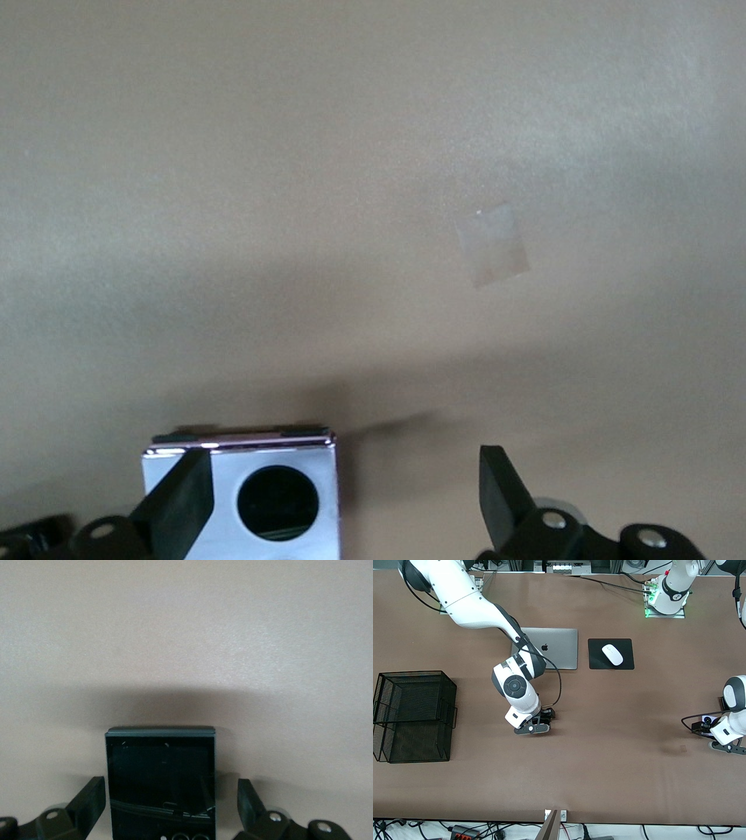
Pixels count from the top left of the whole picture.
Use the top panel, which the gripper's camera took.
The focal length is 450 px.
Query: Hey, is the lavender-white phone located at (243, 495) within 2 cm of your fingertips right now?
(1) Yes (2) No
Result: 2
